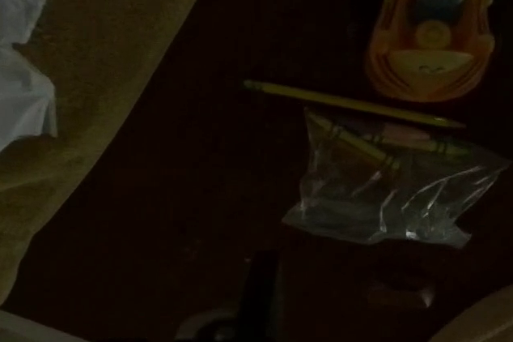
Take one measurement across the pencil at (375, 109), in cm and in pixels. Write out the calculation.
True size ≈ 16.9 cm
Edge pixels: (243, 82), (464, 127)
Size in the image = √((464 − 243)² + (127 − 82)²) = 226 px
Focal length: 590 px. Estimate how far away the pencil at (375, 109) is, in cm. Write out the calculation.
Depth = focal length × true size / size in the image = 590 × 16.9 / 226 = 44.1 cm
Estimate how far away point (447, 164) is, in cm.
45.7
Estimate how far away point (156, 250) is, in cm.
56.6
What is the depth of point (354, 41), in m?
0.410
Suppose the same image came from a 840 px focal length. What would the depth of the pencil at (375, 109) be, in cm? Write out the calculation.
Depth = focal length × true size / size in the image = 840 × 16.9 / 226 = 62.8 cm
